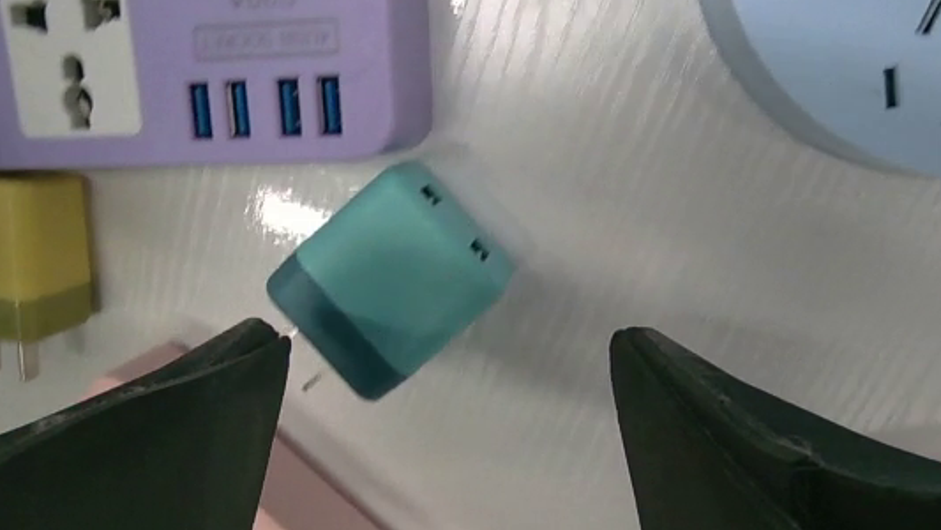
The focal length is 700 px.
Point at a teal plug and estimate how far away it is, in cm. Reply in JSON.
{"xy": [398, 276], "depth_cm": 16.0}
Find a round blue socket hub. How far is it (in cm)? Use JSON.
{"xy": [869, 9], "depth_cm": 12.7}
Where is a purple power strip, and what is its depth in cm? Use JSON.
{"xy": [163, 52], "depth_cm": 15.5}
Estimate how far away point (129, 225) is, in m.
0.200
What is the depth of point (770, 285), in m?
0.169
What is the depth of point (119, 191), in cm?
19.9
